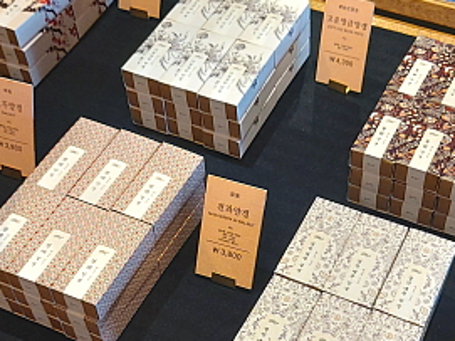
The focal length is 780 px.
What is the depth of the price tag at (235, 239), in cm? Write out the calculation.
Edges: (237, 181), (222, 282)
Physical span ≈ 8.6 cm
Span in pixels = √((237 − 222)² + (282 − 181)²) = 102 px
Depth = focal length × physical span ÷ span in pixels = 780 × 8.6 ÷ 102 = 65.8 cm
